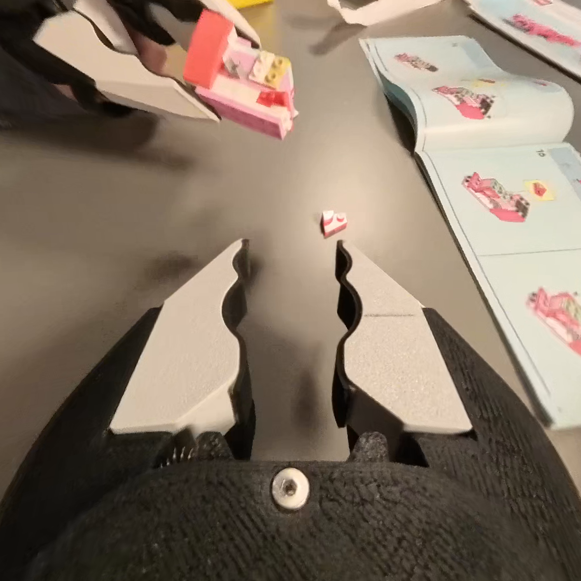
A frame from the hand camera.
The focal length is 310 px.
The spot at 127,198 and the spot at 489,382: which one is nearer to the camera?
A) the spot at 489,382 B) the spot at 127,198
A

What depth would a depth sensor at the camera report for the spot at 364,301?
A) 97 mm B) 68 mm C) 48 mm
A

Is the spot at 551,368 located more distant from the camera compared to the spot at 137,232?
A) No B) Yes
A

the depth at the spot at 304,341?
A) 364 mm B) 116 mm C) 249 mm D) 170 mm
D

